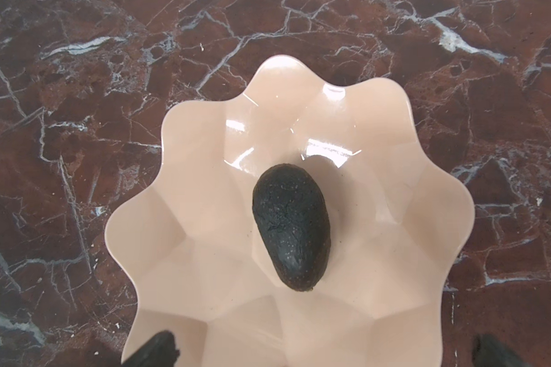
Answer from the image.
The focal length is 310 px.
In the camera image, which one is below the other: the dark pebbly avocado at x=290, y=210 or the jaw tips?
The jaw tips
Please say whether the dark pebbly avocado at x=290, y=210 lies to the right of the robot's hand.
Nope
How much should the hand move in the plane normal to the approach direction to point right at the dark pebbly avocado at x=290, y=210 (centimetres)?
Left 1.9 centimetres, down 3.5 centimetres
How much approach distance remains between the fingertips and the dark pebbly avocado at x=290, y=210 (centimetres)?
About 12.3 centimetres
